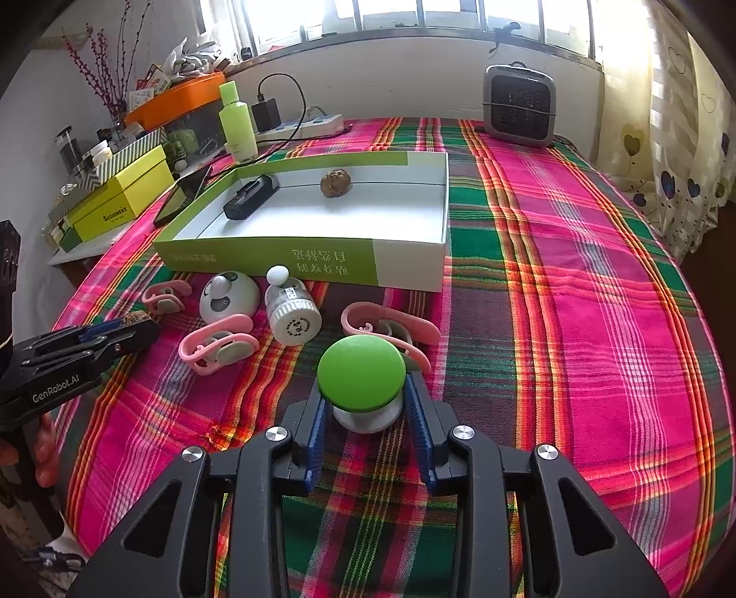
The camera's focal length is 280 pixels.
- How long do you think the small white jar is?
- Somewhere around 4.5 cm.
- Looking at the picture, what's the actual width of the small white jar?
- About 2.5 cm.
- Which is at a greater distance from the camera, the green-topped white knob or the small white jar?
- It's the small white jar.
- Find the real distance, not the image one, between the small white jar located at [292, 313] and the green-topped white knob located at [362, 375].
- Straight line: 5.3 cm.
